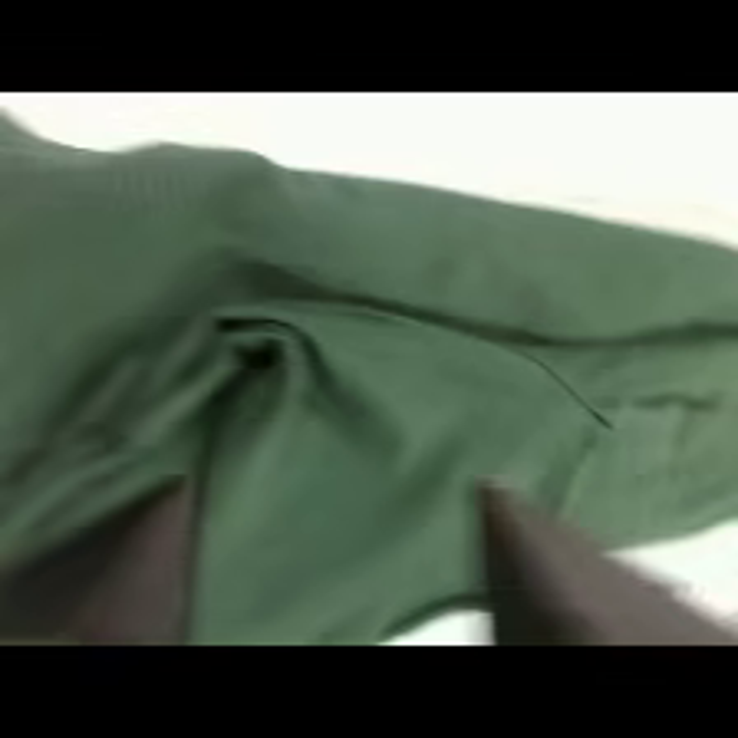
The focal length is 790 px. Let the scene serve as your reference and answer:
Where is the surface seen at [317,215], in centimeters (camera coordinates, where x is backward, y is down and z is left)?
(-23.8, -5.0, 0.8)

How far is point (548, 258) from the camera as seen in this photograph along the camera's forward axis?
0.296 m

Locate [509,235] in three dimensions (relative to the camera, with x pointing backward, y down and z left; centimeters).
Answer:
(-28.2, -5.2, -5.9)

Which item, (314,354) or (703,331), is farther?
(703,331)

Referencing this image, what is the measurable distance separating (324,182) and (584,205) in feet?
0.377

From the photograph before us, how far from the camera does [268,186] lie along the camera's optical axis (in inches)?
8.83

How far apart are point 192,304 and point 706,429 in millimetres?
284

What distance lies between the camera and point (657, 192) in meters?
0.316

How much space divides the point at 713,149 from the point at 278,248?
19.8 centimetres

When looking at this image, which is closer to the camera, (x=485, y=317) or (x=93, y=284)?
(x=93, y=284)

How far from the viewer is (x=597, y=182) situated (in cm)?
29.6

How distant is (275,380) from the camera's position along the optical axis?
24.9 centimetres

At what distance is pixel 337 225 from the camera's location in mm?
243

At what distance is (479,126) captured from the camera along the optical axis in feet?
0.840

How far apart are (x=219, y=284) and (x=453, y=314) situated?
9.1 cm

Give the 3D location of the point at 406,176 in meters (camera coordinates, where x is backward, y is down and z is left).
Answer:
(-0.251, -0.065, -0.020)

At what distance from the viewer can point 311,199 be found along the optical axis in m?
0.235

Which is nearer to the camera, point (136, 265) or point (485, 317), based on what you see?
point (136, 265)

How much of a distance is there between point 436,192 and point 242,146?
2.76 inches

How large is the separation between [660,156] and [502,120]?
0.085 metres

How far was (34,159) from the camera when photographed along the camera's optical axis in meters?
0.190
